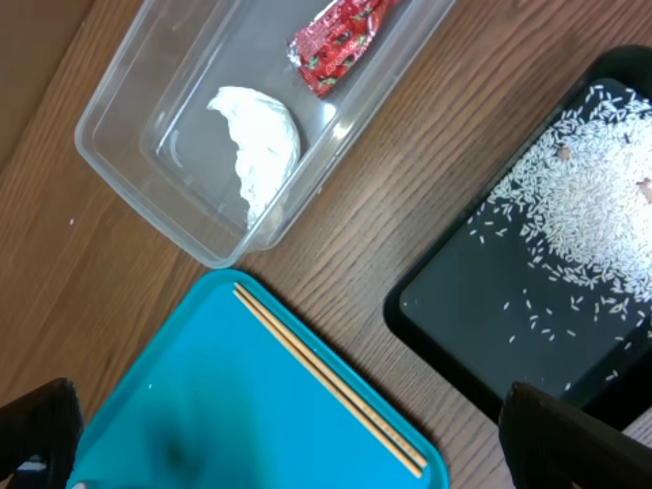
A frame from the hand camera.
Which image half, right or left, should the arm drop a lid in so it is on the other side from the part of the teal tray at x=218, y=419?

Right

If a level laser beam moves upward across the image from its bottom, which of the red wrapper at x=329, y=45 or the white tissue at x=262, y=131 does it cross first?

The white tissue

